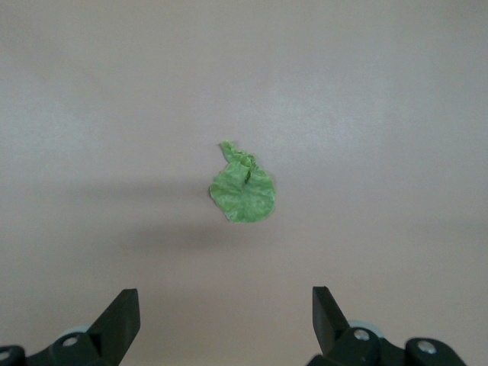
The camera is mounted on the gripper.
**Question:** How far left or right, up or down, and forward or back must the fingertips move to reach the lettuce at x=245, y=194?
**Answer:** 0.014 metres to the right, 0.001 metres up and 0.353 metres forward, gripper frame.

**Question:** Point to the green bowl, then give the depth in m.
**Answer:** The camera can't see the green bowl from here.

